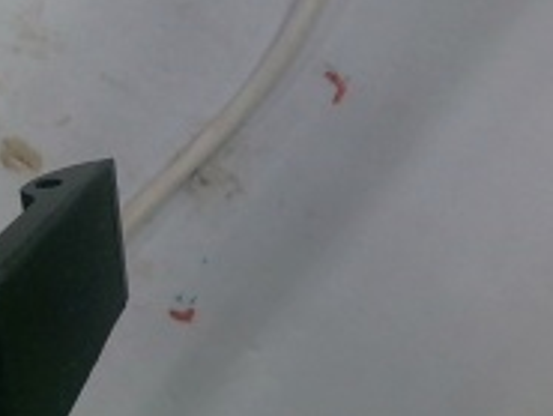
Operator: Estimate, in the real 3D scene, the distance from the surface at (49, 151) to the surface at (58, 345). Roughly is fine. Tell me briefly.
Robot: It comes to 16 cm.
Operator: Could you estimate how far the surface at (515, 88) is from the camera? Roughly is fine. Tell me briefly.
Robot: Close to 22 cm.
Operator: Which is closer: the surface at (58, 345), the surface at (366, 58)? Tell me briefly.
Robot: the surface at (58, 345)
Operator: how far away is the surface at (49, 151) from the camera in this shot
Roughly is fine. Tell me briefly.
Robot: Estimated at 23 cm.
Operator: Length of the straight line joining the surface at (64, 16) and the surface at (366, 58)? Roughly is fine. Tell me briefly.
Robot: I get 10 cm.
